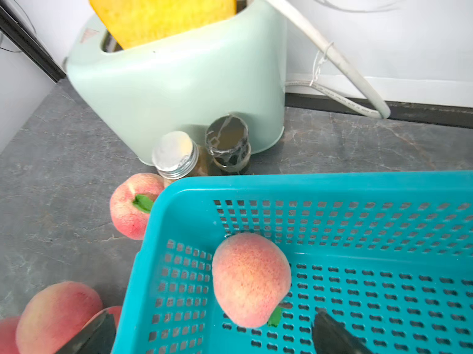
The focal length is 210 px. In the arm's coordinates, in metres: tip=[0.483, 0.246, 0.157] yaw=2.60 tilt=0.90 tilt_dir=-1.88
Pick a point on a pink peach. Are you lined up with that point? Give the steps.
Pink peach: at (251, 273)
Going straight down, the gripper lands at: (241, 290)
Offset right in the image ≈ 0.009 m
Offset up in the image ≈ 0.012 m
Image right, in the arm's axes = (cos(yaw), sin(yaw)) = (cos(2.60), sin(2.60)) = (-0.857, 0.516)
Image up, in the arm's axes = (-sin(yaw), cos(yaw)) = (-0.516, -0.857)
Move = offset right * image right + offset up * image up = 0.009 * (-0.857, 0.516) + 0.012 * (-0.516, -0.857) = (-0.014, -0.006) m
New position = tip + move = (0.483, 0.246) + (-0.014, -0.006) = (0.469, 0.240) m
Distance to move = sqrt((-0.014)^2 + (-0.006)^2) = 0.015 m
Lined up (within 0.02 m)? 0.015 < 0.02, so yes
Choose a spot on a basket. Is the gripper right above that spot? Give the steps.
Basket: at (396, 245)
Going straight down, the gripper lands at: (241, 290)
Offset right in the image ≈ 0.136 m
Offset up in the image ≈ 0.035 m
Image right, in the arm's axes = (cos(yaw), sin(yaw)) = (cos(2.60), sin(2.60)) = (-0.857, 0.516)
Image up, in the arm's axes = (-sin(yaw), cos(yaw)) = (-0.516, -0.857)
Move = offset right * image right + offset up * image up = 0.136 * (-0.857, 0.516) + 0.035 * (-0.516, -0.857) = (-0.135, 0.040) m
New position = tip + move = (0.483, 0.246) + (-0.135, 0.040) = (0.348, 0.286) m
Distance to move = sqrt((-0.135)^2 + 0.040^2) = 0.141 m
Lined up (within 0.02 m)? 0.141 >= 0.02, so no
